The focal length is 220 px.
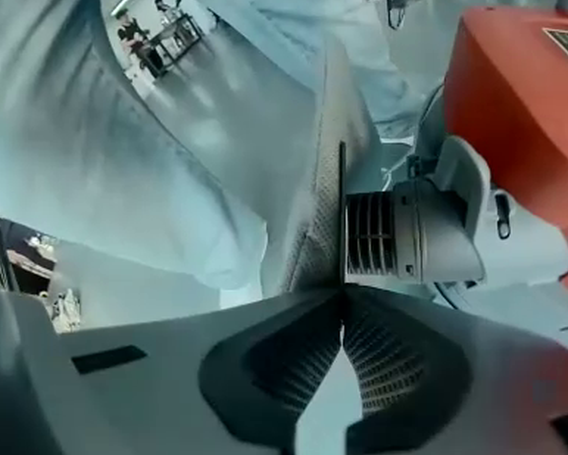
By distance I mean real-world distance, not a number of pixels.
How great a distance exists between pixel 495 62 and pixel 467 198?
0.065 meters

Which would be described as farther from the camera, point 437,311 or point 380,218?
point 380,218

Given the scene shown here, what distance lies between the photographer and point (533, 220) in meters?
0.060

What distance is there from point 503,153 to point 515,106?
0.076 feet

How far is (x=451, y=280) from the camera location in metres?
0.096

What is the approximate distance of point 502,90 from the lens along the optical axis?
0.051 m

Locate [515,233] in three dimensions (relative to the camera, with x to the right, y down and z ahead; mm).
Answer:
(99, 9, 66)

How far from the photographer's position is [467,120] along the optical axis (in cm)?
8.5

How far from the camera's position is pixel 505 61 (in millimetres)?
47

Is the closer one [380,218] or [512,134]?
[512,134]

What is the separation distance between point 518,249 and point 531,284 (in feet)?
0.128

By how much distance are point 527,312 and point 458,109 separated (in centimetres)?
14.0

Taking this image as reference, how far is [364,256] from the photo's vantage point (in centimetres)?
12.4

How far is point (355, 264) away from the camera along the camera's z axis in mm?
132

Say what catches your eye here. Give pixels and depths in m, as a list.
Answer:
- grey ribbed collar (374, 233): 0.108 m

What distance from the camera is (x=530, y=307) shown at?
84 millimetres

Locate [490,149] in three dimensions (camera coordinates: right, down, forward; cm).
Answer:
(9.7, -3.3, 7.1)
